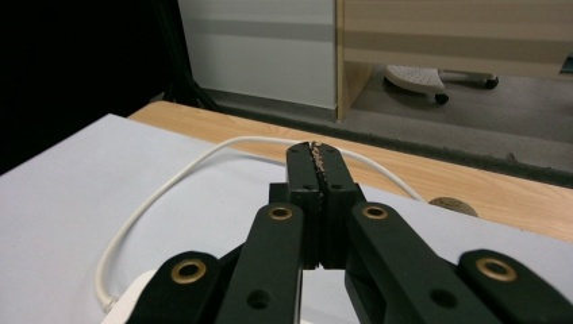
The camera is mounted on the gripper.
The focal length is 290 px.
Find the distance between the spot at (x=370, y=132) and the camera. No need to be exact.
The camera is 147 centimeters from the spot at (x=370, y=132).
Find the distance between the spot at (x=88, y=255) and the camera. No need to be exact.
The camera is 28 centimeters from the spot at (x=88, y=255).
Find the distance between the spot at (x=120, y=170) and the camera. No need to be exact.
The camera is 39 centimeters from the spot at (x=120, y=170).
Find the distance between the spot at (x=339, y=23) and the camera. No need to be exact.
The camera is 123 centimeters from the spot at (x=339, y=23).
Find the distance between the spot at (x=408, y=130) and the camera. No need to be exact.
The camera is 145 centimeters from the spot at (x=408, y=130).
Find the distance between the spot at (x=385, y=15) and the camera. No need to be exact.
The camera is 114 centimeters from the spot at (x=385, y=15).
